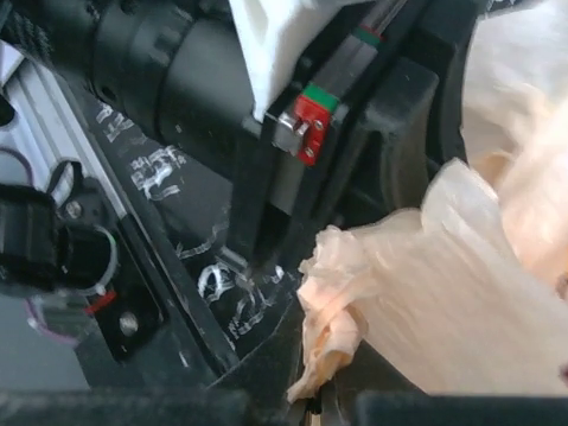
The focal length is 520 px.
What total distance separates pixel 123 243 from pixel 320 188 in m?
0.405

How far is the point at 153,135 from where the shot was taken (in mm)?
170

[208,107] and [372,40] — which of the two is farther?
[208,107]

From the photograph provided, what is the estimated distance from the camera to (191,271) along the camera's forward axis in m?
0.464

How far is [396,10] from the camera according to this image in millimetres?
127

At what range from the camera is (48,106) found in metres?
0.639

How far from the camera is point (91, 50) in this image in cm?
15.9

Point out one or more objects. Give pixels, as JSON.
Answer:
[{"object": "bag", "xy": [334, 304]}]

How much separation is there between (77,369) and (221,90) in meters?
0.449

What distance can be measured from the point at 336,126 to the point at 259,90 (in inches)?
0.75

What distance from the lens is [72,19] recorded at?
157 mm

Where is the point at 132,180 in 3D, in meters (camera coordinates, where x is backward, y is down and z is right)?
(-0.532, -0.031, -0.151)

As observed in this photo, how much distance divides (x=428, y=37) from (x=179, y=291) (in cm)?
38.1

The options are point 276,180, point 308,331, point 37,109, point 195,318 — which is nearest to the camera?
point 308,331

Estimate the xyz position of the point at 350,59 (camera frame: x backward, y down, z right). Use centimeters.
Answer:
(-11.7, -3.5, 1.5)

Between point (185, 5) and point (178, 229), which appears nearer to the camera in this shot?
point (185, 5)

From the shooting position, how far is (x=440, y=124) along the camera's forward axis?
14.4 cm

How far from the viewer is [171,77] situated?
15.1 cm
